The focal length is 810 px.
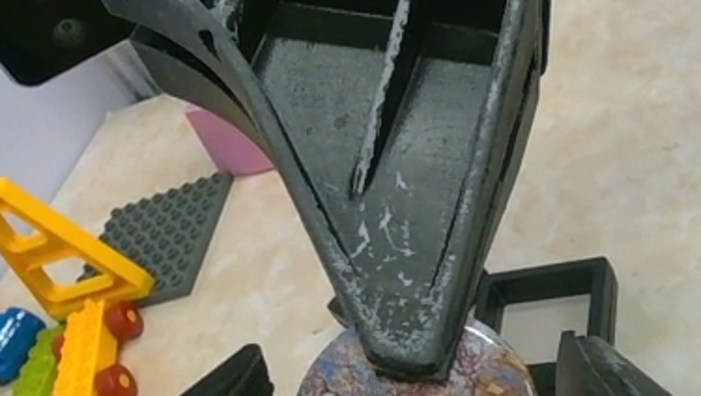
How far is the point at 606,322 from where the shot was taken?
1.227ft

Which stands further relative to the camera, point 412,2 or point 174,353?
point 174,353

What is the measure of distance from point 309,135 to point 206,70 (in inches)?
1.77

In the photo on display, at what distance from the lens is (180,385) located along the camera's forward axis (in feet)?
1.736

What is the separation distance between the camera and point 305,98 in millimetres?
169

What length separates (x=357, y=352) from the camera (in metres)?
0.147

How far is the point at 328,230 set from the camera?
5.93 inches

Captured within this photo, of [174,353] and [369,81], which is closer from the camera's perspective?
[369,81]

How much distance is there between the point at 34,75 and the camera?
0.241m

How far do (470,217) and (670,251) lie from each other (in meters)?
0.290

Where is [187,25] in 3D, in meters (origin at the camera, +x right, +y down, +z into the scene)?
(-0.034, -0.036, 0.177)

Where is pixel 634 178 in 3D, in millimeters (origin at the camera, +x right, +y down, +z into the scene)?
(162, -11, 450)

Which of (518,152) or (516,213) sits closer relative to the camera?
(518,152)

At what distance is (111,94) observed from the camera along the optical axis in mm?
966

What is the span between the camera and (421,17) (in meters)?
0.167

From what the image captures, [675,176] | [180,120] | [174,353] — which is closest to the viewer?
[675,176]

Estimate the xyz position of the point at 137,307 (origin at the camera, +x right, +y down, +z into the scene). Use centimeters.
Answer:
(-15.9, 8.3, 62.1)

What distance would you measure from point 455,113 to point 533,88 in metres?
0.029

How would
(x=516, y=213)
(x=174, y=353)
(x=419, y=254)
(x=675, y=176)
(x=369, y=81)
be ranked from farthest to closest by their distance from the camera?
(x=174, y=353) → (x=516, y=213) → (x=675, y=176) → (x=369, y=81) → (x=419, y=254)

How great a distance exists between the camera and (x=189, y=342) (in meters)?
0.558

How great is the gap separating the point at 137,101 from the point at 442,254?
2.933 feet

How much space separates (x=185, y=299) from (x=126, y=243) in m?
0.112
